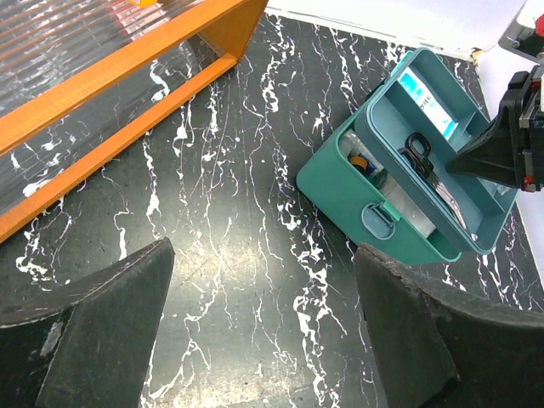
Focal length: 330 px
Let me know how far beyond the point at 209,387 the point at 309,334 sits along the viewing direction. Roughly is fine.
61 mm
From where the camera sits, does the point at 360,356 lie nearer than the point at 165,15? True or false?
false
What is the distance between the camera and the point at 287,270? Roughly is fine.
457 mm
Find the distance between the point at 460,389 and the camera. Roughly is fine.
69 mm
